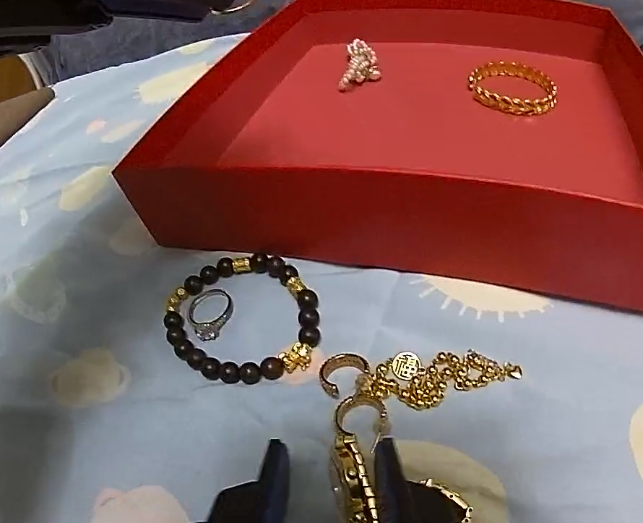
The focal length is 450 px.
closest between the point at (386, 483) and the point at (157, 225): the point at (386, 483)
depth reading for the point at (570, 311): 14.9 centimetres
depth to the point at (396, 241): 16.1 centimetres
